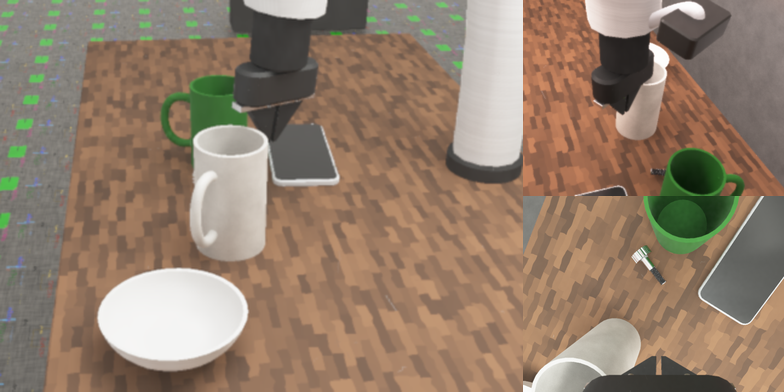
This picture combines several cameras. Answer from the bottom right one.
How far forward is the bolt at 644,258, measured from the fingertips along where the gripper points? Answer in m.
0.074 m

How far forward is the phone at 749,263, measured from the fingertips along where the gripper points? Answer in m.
0.074 m

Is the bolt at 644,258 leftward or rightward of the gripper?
left

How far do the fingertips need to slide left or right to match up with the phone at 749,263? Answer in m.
right 0.108 m

